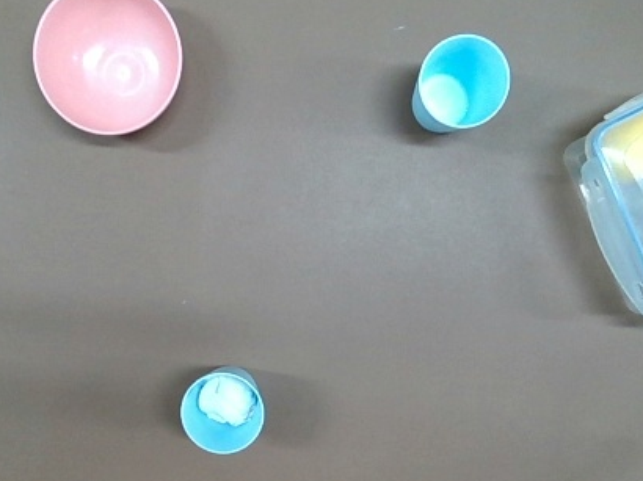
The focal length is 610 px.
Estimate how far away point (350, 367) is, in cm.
62.5
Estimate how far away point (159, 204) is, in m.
0.607
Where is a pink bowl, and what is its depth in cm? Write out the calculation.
Position in the image: (107, 55)
Edges: (33, 56), (182, 56)
Size in pixels = 182 - 33 = 149 px
True size ≈ 13.7 cm
Depth = focal length · true size / size in pixels = 610 · 13.7 / 149 = 56.1 cm
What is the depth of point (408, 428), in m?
0.632
